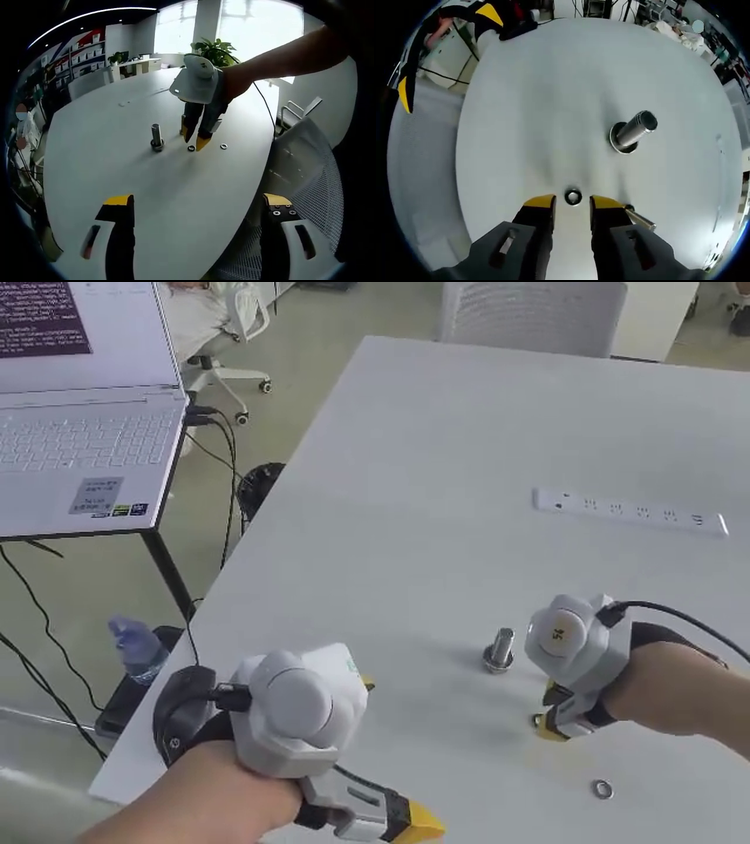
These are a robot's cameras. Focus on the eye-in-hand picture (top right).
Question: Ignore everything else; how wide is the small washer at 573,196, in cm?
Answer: approximately 1.9 centimetres

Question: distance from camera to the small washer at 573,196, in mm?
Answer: approximately 128 millimetres

